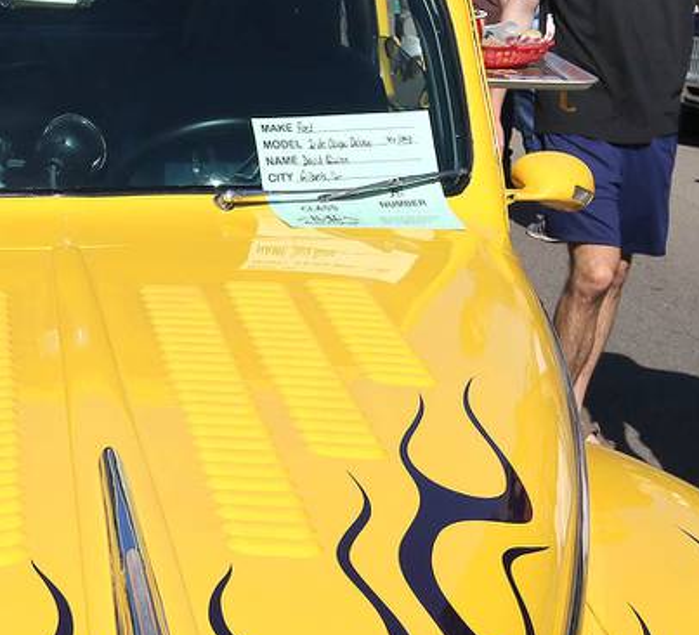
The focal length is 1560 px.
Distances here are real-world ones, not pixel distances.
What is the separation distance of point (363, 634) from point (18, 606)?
362mm

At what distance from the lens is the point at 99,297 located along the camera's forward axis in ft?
7.81

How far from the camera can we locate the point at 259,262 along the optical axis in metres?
2.62

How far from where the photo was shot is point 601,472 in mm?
2817

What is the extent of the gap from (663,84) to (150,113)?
96.6 inches

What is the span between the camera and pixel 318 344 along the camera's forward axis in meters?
2.31

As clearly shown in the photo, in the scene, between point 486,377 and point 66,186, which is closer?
point 486,377

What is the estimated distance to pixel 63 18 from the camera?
2931 mm

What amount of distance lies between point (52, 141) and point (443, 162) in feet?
2.41

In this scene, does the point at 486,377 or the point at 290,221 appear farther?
the point at 290,221

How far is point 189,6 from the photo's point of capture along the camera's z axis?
2.98 metres

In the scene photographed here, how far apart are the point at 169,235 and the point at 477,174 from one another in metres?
0.66

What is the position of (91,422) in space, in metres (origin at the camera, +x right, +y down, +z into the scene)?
(-0.32, 0.13, 1.98)

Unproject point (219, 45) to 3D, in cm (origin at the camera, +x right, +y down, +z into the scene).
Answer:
(-24, -51, 297)

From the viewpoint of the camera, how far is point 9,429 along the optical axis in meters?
1.98

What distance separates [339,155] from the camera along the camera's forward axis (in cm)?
292

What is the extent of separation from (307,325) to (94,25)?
0.88m

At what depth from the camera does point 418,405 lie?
7.09ft

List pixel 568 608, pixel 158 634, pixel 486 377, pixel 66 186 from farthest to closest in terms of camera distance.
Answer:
pixel 66 186 → pixel 486 377 → pixel 568 608 → pixel 158 634

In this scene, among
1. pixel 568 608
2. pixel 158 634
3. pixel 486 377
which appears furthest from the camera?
pixel 486 377

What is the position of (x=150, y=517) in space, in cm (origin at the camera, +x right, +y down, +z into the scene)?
(-23, 23, 179)

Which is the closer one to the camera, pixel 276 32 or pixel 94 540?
pixel 94 540

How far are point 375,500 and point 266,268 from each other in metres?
0.78
